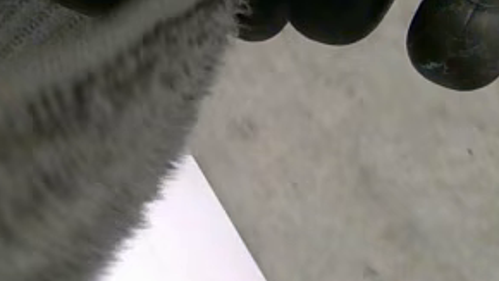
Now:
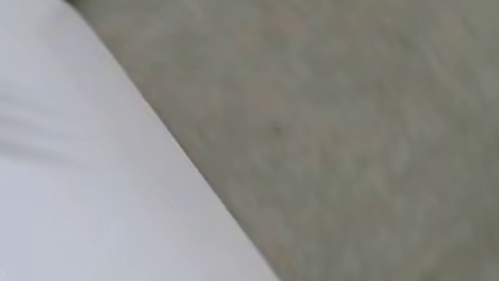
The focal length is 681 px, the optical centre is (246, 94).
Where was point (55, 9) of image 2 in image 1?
out of view
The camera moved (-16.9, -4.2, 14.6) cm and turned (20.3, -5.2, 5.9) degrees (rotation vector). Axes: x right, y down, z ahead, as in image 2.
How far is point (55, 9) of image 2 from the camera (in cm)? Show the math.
Match in image 1: out of view, so can't triangulate
Estimated depth ≈ 84.6 cm
